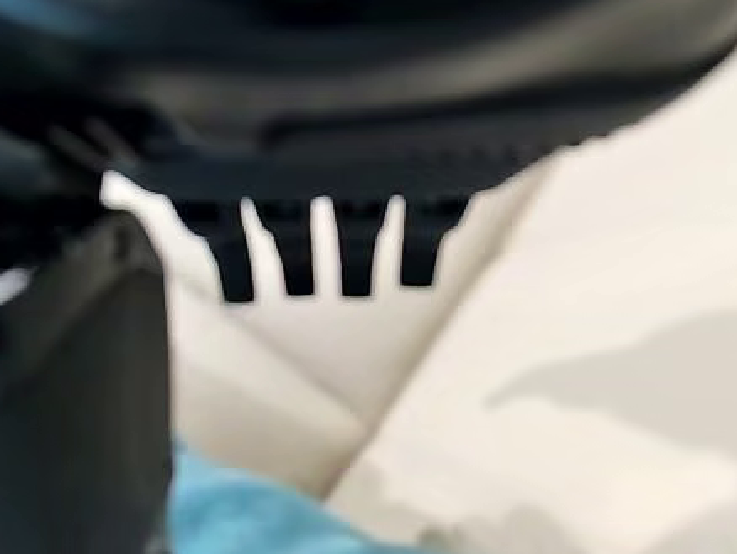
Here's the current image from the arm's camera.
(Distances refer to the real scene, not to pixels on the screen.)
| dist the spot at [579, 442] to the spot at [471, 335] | 151 mm |
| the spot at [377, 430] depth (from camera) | 414 mm |
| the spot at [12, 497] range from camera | 63 mm |
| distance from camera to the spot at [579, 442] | 291 mm |
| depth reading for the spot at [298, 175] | 71 mm |
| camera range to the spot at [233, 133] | 61 mm |
